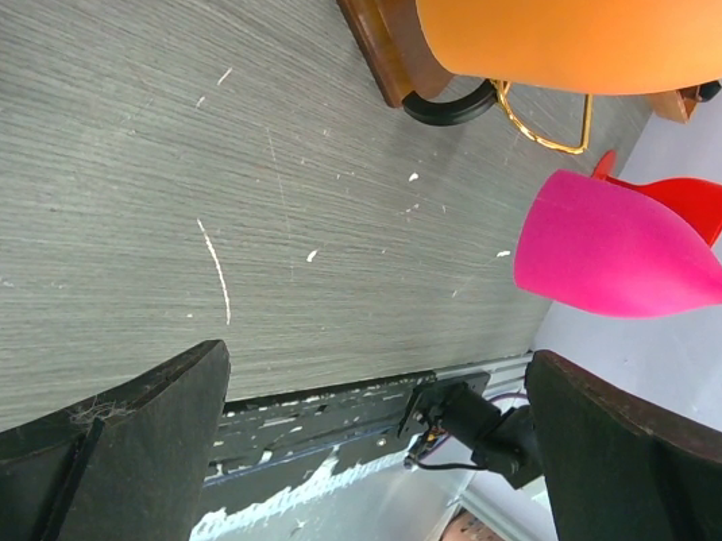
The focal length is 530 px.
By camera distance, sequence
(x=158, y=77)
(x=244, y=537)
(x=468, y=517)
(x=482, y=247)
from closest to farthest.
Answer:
1. (x=158, y=77)
2. (x=244, y=537)
3. (x=482, y=247)
4. (x=468, y=517)

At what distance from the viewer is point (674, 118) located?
2.466 ft

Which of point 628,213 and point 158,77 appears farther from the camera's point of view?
point 628,213

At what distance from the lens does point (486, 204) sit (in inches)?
20.39

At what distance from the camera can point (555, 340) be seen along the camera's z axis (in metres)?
0.898

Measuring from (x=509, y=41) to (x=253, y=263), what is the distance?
219 millimetres

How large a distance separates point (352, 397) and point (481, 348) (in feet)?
0.845

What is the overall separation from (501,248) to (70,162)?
1.512 ft

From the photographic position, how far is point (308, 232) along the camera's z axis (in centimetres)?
35.3

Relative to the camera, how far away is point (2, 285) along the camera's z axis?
231 mm

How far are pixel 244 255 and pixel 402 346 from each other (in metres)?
0.246

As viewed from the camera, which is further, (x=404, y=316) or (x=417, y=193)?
(x=404, y=316)

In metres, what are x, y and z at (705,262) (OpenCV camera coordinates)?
(0.190, -0.005, 0.281)

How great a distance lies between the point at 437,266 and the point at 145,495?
42.3 centimetres

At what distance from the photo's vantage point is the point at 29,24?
0.198 m

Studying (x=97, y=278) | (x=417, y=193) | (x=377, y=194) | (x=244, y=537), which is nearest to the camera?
(x=97, y=278)

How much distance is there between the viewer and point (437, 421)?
65.3 centimetres

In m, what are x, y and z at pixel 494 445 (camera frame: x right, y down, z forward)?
(0.152, 0.200, 0.588)

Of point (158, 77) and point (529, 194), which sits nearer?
point (158, 77)

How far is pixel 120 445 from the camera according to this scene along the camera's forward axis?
0.090 m

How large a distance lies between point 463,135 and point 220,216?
229 millimetres

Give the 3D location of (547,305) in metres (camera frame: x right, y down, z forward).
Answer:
(0.294, 0.055, 0.819)

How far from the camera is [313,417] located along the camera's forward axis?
1.516ft
